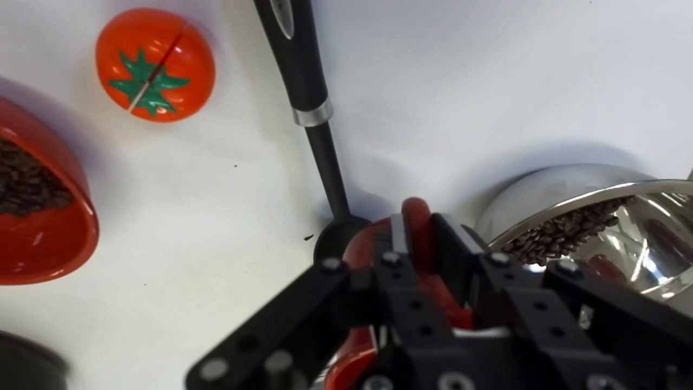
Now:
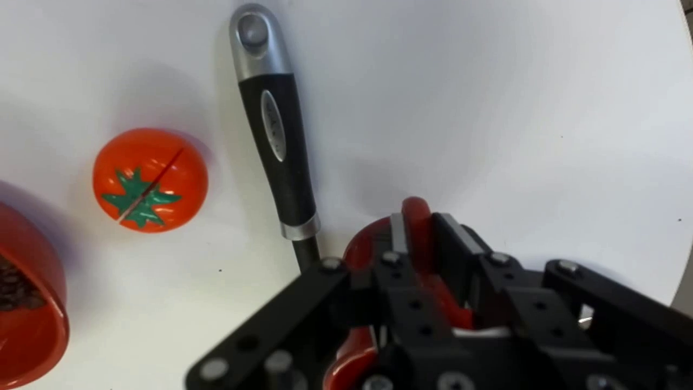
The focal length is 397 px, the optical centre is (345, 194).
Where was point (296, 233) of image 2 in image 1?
[309, 119]
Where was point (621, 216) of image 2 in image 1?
[643, 92]
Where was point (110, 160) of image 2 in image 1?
[111, 43]
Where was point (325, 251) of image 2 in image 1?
[338, 141]
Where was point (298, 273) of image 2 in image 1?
[312, 165]
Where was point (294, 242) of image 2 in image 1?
[307, 129]
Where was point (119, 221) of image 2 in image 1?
[130, 110]
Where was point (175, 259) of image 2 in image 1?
[190, 155]
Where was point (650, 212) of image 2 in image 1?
[674, 85]
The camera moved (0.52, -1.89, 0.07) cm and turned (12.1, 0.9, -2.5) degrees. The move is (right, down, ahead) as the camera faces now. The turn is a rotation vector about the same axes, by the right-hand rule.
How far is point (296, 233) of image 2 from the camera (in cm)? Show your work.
Same point in image 1: (309, 119)
Lens distortion: small
Without the rotation = (309, 119) rotated by (-12.1, -0.9, 2.5) degrees = (305, 202)
Disparity in y = 202 - 233 = -31 px
Pixels from centre = 202 - 194 = 8 px
Depth = (focal length * move down - pixels from centre * move ahead) / disparity = (397 * (-1.89) - 8 * 0.07) / (-31) = (-750.33 - 0.56) / (-31) = -750.89 / (-31) = 24.2 cm
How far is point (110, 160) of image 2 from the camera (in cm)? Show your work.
Same point in image 1: (111, 43)
Lens distortion: small
Without the rotation = (111, 43) rotated by (-12.1, -0.9, 2.5) degrees = (121, 123)
Disparity in y = 123 - 160 = -37 px
Pixels from centre = 123 - 194 = -71 px
Depth = (focal length * move down - pixels from centre * move ahead) / disparity = (397 * (-1.89) - (-71) * 0.07) / (-37) = (-750.33 - (-4.97)) / (-37) = -745.36 / (-37) = 20.1 cm
